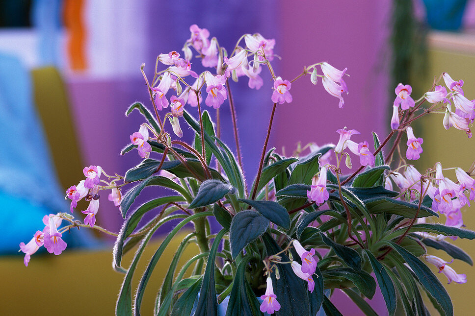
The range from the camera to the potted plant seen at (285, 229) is 984 mm.
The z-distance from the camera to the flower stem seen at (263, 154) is 1021 mm.
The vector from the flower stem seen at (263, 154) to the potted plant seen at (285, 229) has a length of 81 mm.
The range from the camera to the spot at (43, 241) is 980 mm.
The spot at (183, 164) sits 1030 mm from the camera.
